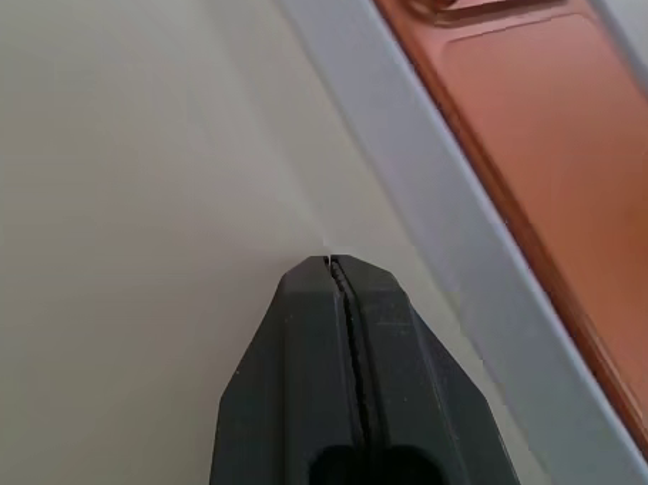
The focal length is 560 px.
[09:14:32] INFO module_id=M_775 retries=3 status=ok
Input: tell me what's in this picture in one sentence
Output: a dark gripper points at a plain pale surface, with a light grey strip and a copper-orange panel off to the right.
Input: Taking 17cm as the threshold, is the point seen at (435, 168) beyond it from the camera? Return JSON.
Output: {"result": false}
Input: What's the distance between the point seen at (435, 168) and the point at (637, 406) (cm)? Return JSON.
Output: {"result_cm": 5.2}
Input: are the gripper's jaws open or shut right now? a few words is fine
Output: shut, or very nearly
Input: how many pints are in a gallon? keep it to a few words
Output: eight pints
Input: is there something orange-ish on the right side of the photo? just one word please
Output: yes
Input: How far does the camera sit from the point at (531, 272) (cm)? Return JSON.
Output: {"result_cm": 10.1}
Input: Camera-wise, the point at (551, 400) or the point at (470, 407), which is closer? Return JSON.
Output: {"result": "point at (470, 407)"}
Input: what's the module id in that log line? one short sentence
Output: the module id is M_775.
